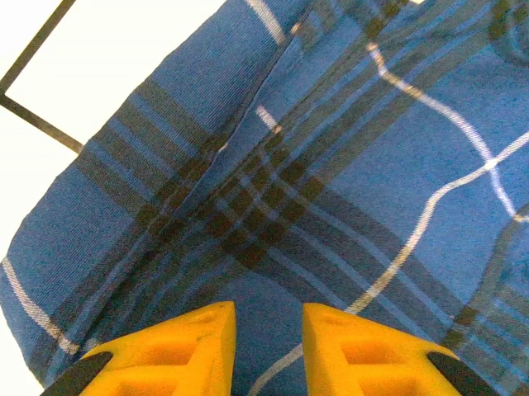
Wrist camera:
Prompt: Looking at this frame, how far are the fingertips from the blue cloth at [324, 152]? A rough figure will do. Don't use digits.
Response: six centimetres

